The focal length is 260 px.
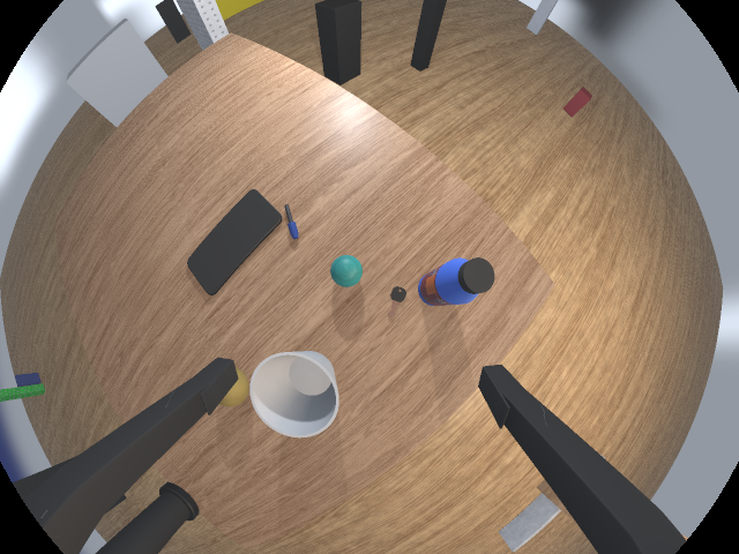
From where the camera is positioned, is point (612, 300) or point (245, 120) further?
point (612, 300)

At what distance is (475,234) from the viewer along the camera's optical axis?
350 millimetres

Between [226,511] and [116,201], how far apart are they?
0.655m

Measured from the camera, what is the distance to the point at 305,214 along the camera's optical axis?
0.345 m

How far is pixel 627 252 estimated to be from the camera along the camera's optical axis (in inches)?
45.01

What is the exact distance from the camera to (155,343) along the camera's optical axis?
0.310 m

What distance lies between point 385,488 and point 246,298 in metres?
1.177

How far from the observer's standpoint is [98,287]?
0.315 meters

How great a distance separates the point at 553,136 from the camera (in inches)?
48.14

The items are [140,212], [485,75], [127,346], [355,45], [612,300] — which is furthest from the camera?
[485,75]

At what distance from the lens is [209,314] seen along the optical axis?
0.322m

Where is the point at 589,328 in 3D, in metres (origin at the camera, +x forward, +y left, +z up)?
(1.064, -1.252, -0.292)

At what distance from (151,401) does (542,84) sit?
267.6 centimetres

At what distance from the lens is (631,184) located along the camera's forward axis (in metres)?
1.234

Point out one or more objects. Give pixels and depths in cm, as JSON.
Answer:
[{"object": "plug", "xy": [291, 223], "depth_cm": 33.1}, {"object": "key", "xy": [396, 299], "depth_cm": 33.0}, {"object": "phone", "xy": [233, 241], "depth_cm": 32.8}, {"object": "ball", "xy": [346, 270], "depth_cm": 29.7}, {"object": "cup", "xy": [296, 392], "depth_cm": 30.2}, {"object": "bottle", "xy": [456, 282], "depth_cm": 21.9}]

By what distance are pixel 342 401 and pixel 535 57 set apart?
2.877 m

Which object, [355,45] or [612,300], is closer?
[355,45]

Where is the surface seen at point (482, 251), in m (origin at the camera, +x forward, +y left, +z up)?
(0.347, -0.163, 0.038)
